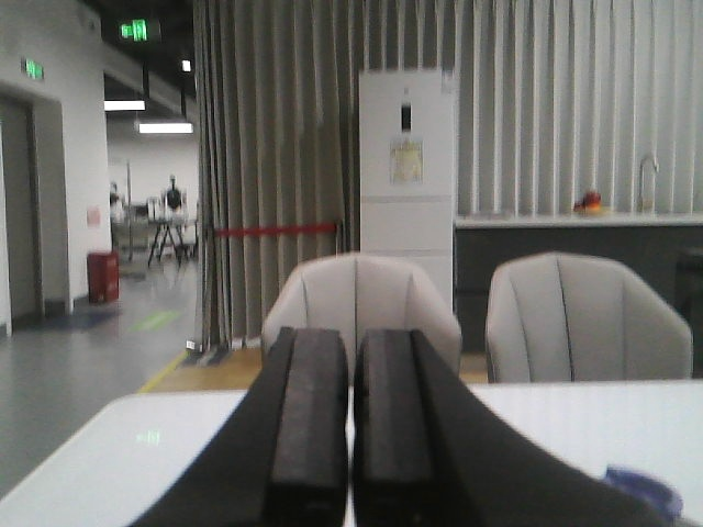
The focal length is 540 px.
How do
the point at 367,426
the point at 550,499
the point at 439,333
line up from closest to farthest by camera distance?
the point at 550,499
the point at 367,426
the point at 439,333

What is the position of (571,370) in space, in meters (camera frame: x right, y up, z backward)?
(0.534, -0.321, -1.320)

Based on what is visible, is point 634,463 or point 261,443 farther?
point 634,463

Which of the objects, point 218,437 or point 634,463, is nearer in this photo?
point 218,437

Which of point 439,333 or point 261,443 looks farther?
point 439,333

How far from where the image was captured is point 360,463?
7.9 centimetres

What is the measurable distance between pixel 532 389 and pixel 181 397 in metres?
0.556

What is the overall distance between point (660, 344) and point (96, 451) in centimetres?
116.3

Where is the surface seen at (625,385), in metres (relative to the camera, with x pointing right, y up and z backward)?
(0.448, -0.241, -0.891)

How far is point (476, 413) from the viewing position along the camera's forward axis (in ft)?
0.261

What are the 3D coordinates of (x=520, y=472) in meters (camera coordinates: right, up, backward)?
(0.021, -0.029, -0.067)

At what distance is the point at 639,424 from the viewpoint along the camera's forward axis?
733mm

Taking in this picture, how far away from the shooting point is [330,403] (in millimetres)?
86

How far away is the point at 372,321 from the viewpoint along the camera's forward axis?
1.351m

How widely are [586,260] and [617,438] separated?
77.0cm

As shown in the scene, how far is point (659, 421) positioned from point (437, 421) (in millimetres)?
814

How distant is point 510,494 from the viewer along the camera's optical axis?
63 mm

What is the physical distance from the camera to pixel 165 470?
612mm

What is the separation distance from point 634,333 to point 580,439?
69.6 cm

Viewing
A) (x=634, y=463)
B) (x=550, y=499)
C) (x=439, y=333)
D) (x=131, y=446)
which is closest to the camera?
(x=550, y=499)

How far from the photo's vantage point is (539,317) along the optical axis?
4.324 feet

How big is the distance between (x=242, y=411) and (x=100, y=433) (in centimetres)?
73.2

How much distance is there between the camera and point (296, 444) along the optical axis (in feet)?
0.251
